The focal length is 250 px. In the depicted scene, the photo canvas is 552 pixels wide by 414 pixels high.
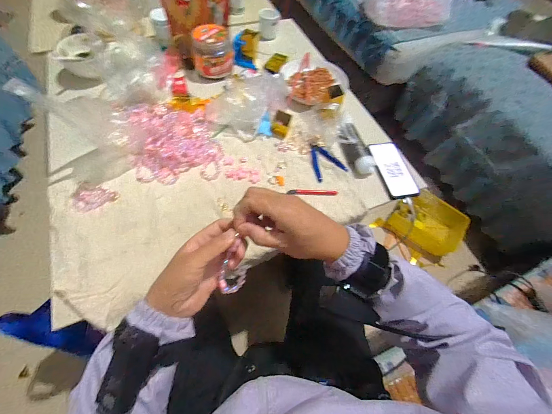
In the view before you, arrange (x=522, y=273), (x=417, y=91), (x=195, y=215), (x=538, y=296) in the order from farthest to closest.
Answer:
(x=417, y=91), (x=522, y=273), (x=538, y=296), (x=195, y=215)

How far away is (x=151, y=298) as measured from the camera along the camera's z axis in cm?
27.5

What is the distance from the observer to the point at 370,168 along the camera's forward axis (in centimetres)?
58.3

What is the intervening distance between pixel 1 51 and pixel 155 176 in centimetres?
129.0

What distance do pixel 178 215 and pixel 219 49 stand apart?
46.6 centimetres

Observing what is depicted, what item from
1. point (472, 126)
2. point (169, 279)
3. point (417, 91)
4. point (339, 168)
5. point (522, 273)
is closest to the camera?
point (169, 279)

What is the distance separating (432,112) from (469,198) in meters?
0.40

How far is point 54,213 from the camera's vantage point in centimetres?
47.8

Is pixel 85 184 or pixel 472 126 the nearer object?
pixel 85 184

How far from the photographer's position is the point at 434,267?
101.1 cm

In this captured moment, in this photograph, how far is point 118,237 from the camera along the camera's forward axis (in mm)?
475

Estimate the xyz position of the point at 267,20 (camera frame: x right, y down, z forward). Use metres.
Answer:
(-0.029, -0.597, 0.789)

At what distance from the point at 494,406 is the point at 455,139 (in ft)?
3.29

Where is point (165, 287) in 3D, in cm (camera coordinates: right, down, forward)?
(-12.6, 9.1, 27.9)

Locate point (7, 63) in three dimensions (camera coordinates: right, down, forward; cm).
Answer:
(-120.7, -64.4, 110.5)

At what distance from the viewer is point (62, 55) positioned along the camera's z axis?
63.5 centimetres

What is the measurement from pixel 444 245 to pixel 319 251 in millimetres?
975

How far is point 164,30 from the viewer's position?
698 millimetres

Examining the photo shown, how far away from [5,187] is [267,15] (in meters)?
1.19

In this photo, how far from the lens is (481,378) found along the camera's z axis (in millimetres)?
235

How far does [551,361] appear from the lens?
0.51 metres

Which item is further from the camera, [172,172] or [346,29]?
[346,29]
